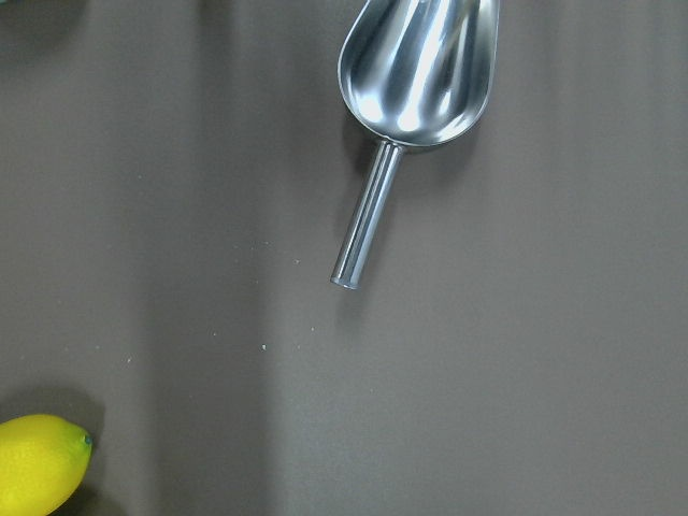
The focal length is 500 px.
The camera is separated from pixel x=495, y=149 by 0.362 metres.
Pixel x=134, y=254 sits 0.360 metres from the camera.
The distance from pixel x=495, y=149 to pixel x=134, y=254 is 0.272 metres.
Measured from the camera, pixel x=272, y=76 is 0.357 metres away.
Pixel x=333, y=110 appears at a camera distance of 0.359 metres.
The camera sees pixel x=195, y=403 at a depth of 0.366 metres.
